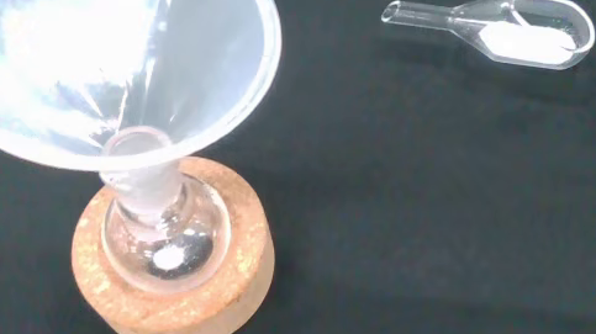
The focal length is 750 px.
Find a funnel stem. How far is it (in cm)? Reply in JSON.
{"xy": [400, 14], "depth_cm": 39.1}
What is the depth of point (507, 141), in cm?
36.2
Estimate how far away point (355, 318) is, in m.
0.32
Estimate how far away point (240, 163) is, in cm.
35.6
